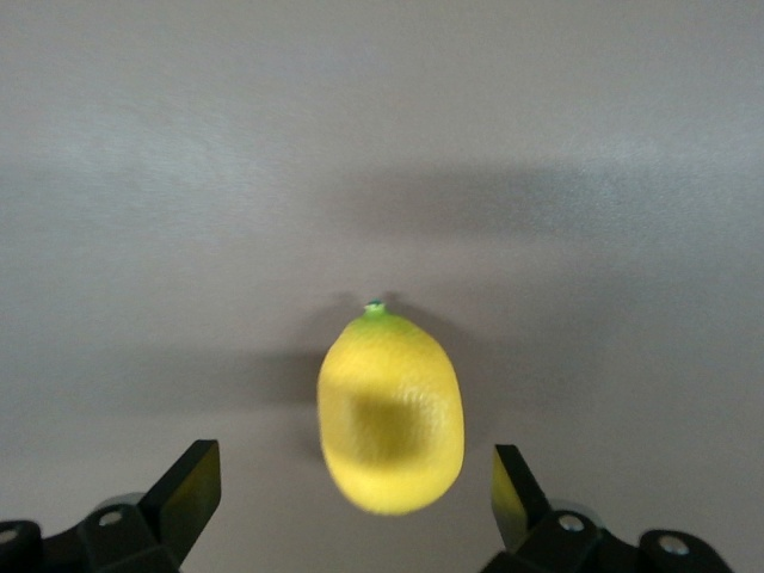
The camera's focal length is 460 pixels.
[request] is the fruit on the gripper's right side
[reply] Yes.
[request] How far forward along the tool axis does the fruit sit relative to the gripper's fingertips? A rough figure will do.
[reply] 2 centimetres.
[request] Tell me whether the hand should shift up or down, as the wrist camera sees it, to point at the fruit.
[reply] Up.
